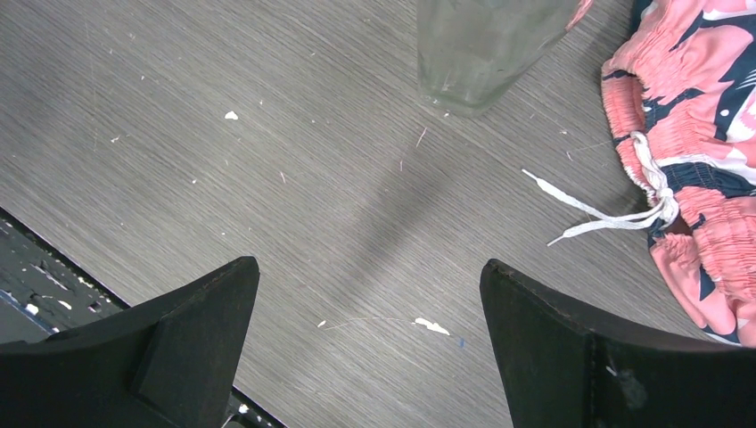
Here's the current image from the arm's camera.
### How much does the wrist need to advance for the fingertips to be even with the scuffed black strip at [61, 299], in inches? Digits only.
3.3

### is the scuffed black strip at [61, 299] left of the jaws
Yes.

